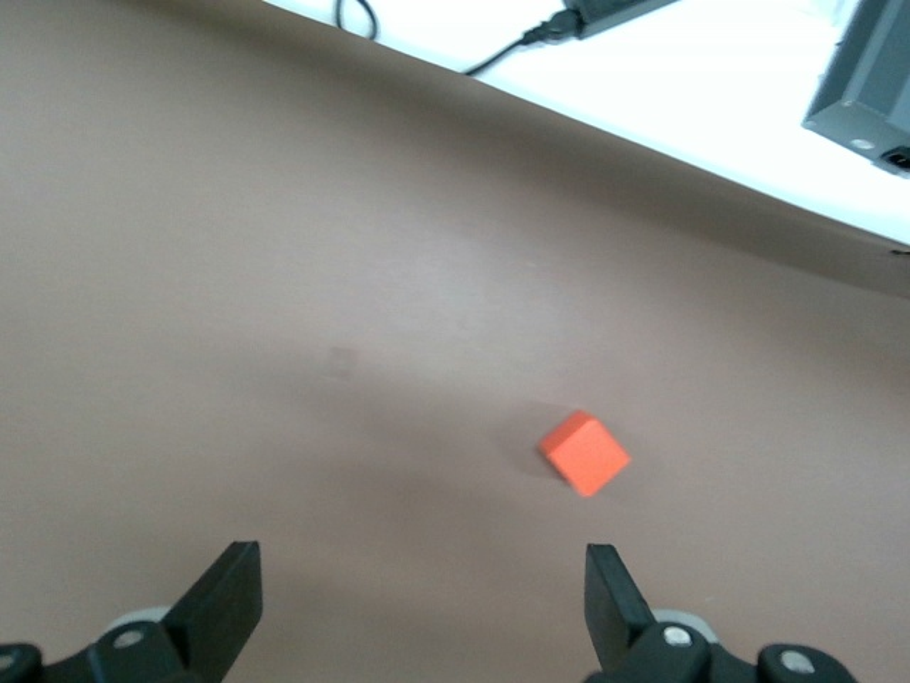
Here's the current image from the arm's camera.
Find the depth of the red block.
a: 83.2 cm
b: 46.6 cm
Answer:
b
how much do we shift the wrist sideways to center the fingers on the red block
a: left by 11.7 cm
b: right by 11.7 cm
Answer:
b
